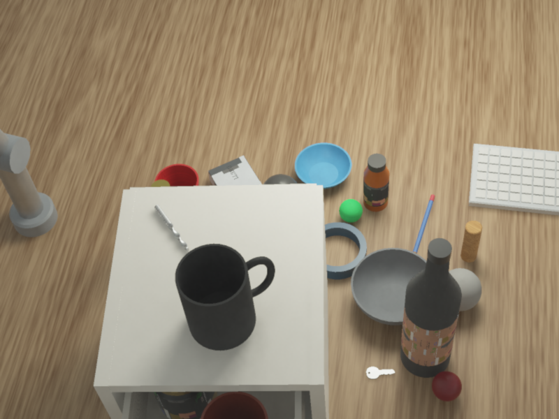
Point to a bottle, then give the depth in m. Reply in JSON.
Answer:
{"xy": [376, 184], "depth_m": 1.507}

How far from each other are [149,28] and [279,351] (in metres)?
0.976

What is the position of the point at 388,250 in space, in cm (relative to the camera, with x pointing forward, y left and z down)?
(147.0, -17.4, 6.5)

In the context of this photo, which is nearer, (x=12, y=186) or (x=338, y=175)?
(x=12, y=186)

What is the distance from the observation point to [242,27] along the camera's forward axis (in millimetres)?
1857

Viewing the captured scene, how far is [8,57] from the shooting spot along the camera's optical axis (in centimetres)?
185.1

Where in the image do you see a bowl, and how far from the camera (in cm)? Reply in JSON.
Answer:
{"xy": [323, 165], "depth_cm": 163.2}

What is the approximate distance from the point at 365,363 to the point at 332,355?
5.2 centimetres

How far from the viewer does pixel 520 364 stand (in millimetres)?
1389

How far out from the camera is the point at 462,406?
4.451 feet

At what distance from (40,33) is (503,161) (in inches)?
38.07

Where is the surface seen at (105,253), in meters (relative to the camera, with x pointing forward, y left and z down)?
(1.557, 0.296, 0.075)

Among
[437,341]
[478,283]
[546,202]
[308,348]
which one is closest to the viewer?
[308,348]

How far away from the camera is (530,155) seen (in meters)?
1.598

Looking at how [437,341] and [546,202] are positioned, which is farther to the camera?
[546,202]

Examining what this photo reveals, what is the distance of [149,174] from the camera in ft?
5.418

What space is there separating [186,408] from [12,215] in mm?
587

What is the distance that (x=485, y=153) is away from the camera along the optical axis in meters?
1.607

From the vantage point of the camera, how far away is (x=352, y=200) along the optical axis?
154.3 centimetres
